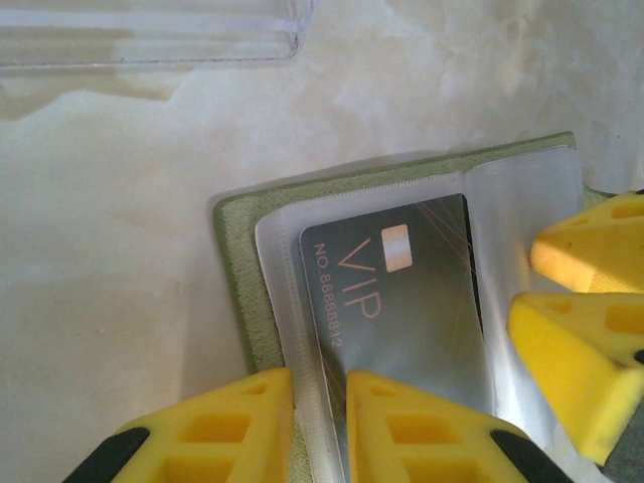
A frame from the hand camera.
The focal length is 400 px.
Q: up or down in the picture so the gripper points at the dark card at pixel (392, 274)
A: up
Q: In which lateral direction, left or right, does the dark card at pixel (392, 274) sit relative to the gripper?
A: right
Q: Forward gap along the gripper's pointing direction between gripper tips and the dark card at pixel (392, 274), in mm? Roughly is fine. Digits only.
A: 18
